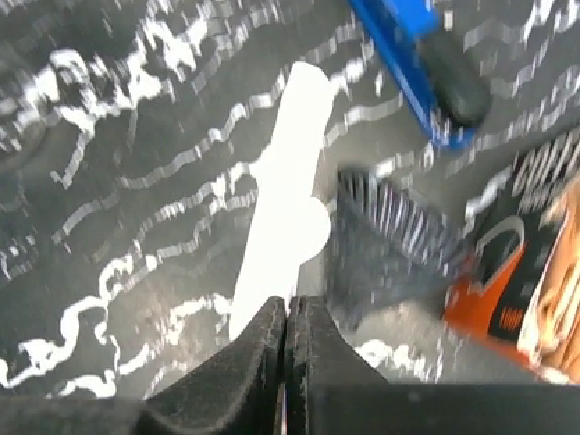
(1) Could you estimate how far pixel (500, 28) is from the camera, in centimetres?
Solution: approx. 38.8 cm
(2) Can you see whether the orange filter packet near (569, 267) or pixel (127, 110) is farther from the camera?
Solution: pixel (127, 110)
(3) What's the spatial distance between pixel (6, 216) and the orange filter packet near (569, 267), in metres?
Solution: approx. 0.353 m
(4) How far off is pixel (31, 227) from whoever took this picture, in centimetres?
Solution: approx. 38.2 cm
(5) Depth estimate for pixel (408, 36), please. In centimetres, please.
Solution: approx. 34.0 cm
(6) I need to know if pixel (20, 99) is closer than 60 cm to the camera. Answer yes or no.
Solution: yes
